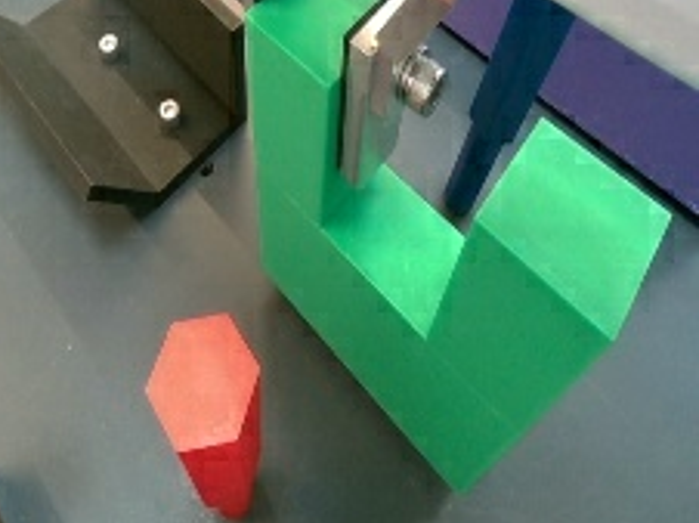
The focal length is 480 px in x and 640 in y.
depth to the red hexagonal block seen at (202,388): 0.09 m
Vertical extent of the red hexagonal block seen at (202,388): 0.10 m
